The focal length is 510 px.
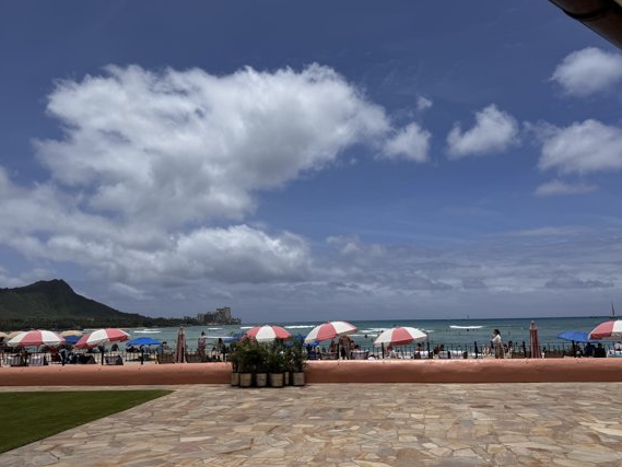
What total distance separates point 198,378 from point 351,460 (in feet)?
32.6

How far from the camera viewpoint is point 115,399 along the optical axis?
1328 cm

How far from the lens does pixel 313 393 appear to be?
1364 cm

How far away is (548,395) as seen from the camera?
491 inches

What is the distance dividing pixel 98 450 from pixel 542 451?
6716 mm

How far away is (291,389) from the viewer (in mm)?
14381

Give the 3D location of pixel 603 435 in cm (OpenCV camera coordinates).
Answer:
(472, 326, 818)

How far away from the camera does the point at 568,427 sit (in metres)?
8.86

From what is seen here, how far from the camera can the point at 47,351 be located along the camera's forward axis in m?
37.1

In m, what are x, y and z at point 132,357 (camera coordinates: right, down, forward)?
(-11.86, 8.21, 33.77)

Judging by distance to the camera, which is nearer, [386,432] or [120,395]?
[386,432]

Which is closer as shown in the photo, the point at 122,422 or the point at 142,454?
the point at 142,454

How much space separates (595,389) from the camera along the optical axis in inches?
517

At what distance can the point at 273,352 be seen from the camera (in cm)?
1542

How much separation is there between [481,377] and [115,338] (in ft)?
55.6

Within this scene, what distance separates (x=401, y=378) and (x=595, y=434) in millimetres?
7519

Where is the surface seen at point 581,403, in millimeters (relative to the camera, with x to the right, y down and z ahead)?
(5984, 3754, 11240)

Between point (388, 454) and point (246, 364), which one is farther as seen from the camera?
point (246, 364)

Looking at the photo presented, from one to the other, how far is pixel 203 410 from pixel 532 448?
6861mm

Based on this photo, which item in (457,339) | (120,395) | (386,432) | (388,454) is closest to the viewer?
(388,454)

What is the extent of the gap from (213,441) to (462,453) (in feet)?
13.0

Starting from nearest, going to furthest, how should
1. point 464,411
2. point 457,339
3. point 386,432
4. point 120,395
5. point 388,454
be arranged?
1. point 388,454
2. point 386,432
3. point 464,411
4. point 120,395
5. point 457,339

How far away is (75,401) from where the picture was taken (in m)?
13.1
